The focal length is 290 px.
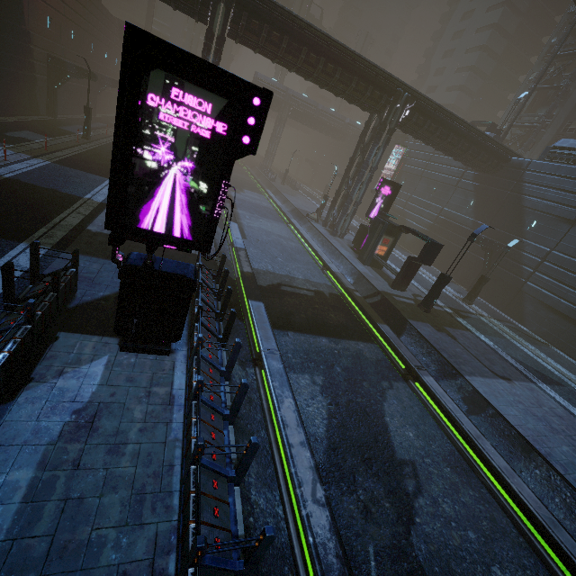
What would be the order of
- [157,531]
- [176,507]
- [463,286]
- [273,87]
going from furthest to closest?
1. [273,87]
2. [463,286]
3. [176,507]
4. [157,531]

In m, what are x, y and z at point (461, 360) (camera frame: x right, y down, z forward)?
(7.91, 3.31, 13.15)

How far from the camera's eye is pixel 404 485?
7.66 m

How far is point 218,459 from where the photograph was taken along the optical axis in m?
4.94

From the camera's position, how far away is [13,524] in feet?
12.3

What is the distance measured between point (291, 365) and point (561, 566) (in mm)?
8323

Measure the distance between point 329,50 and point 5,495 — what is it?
960 inches

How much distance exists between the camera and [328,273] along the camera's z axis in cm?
1977

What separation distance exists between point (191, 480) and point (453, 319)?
18.0m

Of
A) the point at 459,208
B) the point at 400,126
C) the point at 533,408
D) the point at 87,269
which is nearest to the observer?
the point at 87,269

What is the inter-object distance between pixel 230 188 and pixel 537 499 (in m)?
34.6

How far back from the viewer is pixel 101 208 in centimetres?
1324

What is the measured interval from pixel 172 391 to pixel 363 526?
16.9 feet

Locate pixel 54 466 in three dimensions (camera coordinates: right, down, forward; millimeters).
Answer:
(-3573, 2733, 4406)

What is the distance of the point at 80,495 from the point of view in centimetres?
422

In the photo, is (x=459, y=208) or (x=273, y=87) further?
(x=273, y=87)

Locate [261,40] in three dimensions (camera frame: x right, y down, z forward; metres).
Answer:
(-1.65, -15.37, 17.92)

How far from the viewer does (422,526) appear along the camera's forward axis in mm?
6852

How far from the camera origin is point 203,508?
406 centimetres

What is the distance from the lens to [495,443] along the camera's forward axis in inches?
393

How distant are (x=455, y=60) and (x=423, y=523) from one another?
7191 centimetres

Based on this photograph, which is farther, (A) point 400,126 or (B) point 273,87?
(B) point 273,87

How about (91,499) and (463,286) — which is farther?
(463,286)
